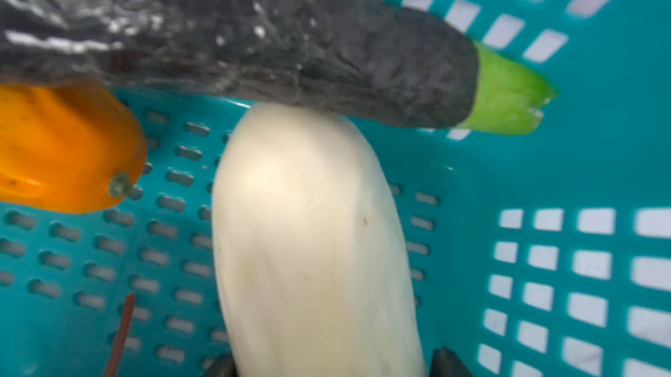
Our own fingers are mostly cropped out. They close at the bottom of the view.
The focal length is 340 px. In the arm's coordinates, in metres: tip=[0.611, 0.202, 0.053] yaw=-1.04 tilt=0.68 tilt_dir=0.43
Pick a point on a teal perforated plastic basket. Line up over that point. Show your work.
Teal perforated plastic basket: pixel (616, 242)
Going straight down, the gripper lands at: (328, 368)
Error right in the image ~ 0.069 m
Error up in the image ~ 0.031 m
Image right, in the arm's axes = (cos(yaw), sin(yaw)) = (cos(-1.04), sin(-1.04)) = (0.506, -0.862)
Image up, in the arm's axes = (-sin(yaw), cos(yaw)) = (0.862, 0.506)
Move = error right * image right + error up * image up = 0.069 * (0.506, -0.862) + 0.031 * (0.862, 0.506) = (0.062, -0.044) m
Goal = tip + move = (0.611, 0.202) + (0.062, -0.044) = (0.673, 0.158) m
Length of the move = sqrt(0.062**2 + (-0.044)**2) = 0.076 m
Lined up to begin with (within 0.02 m)? 0.076 >= 0.02, so no
